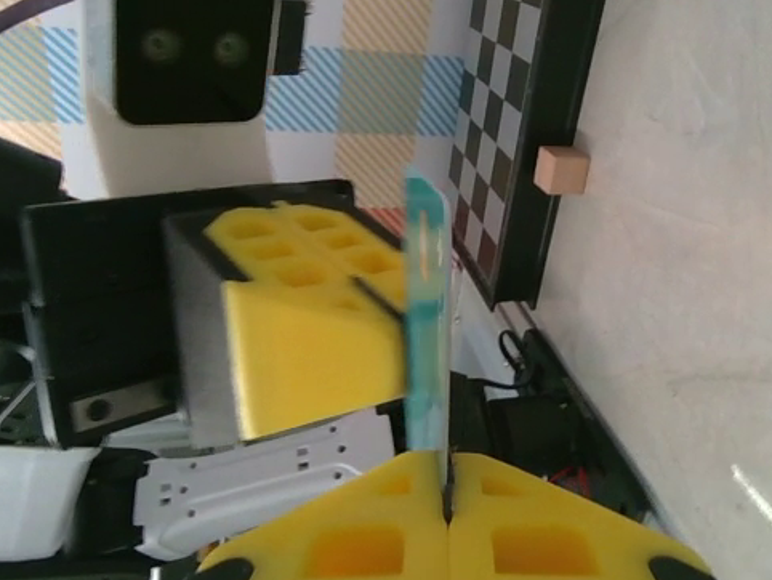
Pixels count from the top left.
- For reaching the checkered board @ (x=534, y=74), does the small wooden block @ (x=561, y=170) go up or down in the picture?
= up
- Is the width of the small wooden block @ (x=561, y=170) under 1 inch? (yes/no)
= No.
